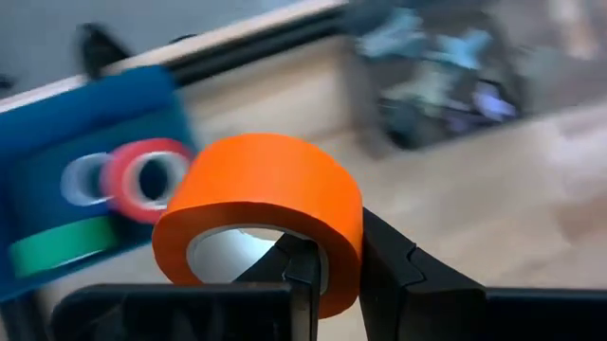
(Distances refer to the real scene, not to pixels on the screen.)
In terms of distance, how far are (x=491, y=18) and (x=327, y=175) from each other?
34.4cm

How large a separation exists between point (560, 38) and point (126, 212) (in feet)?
1.465

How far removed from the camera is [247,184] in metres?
0.073

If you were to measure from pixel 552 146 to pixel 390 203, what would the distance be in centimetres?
18.0

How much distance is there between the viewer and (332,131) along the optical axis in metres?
0.298

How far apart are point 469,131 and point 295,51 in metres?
0.187

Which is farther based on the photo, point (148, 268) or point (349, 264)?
point (148, 268)

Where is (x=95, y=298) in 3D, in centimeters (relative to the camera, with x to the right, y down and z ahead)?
(-2.4, 1.4, 3.4)

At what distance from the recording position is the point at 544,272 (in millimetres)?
293

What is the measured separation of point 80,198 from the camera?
0.825ft

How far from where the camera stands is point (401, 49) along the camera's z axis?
290mm

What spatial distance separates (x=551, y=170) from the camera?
1.003 ft

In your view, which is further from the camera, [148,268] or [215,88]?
[215,88]

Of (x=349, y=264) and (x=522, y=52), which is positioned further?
(x=522, y=52)

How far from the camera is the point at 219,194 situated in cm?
7.2

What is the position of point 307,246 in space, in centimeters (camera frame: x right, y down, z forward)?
(0.0, 1.8, 7.5)

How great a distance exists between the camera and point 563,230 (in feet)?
0.981

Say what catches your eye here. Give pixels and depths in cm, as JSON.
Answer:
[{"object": "orange tape roll", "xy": [261, 205], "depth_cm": 7.0}, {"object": "red tape roll", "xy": [147, 178], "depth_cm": 25.5}, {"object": "pale roll", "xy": [84, 180], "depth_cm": 25.9}]
